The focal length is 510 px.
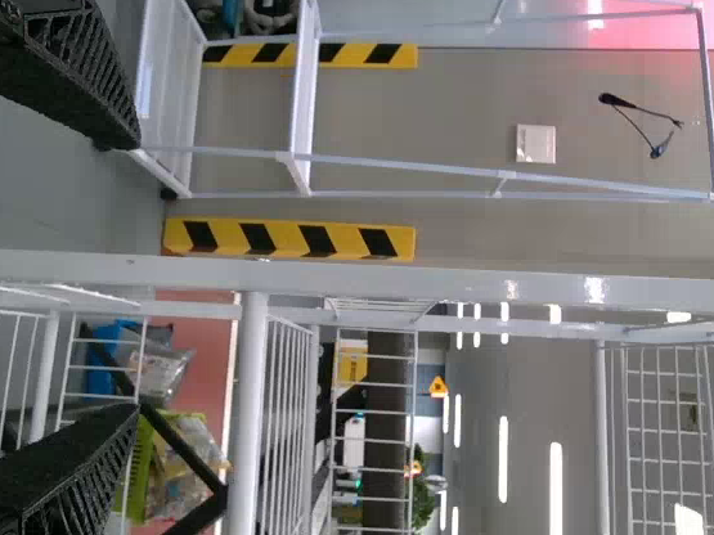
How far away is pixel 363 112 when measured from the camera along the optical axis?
1.643 meters

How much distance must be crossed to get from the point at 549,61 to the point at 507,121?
0.253 m

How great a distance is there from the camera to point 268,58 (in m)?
1.700

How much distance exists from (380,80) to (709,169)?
3.402ft

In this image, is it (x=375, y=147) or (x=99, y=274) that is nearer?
(x=99, y=274)

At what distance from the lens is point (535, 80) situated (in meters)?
1.628

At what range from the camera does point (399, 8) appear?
172.6 cm

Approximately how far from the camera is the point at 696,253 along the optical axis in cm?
148.5

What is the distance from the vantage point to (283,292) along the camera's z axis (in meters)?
0.245

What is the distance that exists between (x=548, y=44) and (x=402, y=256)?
859mm

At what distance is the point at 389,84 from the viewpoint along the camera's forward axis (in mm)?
1658

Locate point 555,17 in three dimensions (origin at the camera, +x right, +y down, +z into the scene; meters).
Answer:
(0.644, -0.815, 1.663)

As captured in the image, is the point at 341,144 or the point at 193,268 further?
the point at 341,144

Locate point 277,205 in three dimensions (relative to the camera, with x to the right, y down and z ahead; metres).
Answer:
(-0.253, -0.197, 1.598)

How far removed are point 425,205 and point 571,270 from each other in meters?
0.524

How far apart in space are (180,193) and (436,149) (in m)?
0.817

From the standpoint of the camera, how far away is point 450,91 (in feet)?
5.372

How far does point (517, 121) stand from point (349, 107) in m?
0.535

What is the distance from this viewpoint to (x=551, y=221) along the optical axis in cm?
153.1

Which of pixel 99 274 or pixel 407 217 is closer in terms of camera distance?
pixel 99 274

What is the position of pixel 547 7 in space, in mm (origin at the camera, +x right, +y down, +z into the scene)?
(628, -861, 1688)
